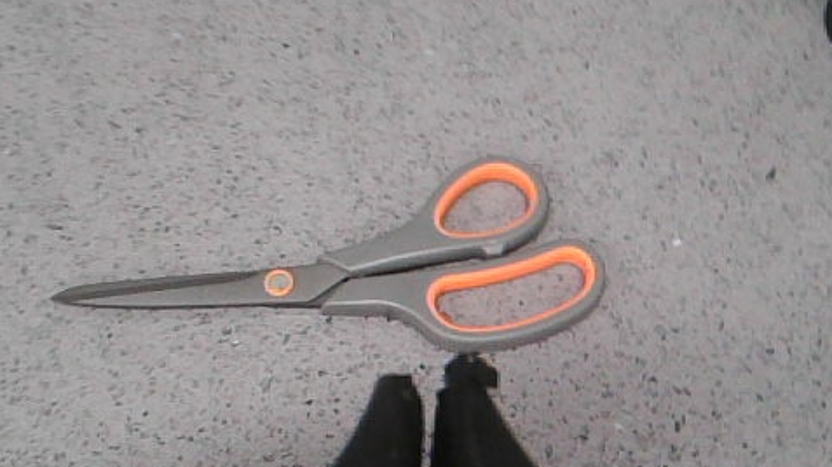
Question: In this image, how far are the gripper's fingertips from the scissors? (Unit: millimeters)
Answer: 208 millimeters

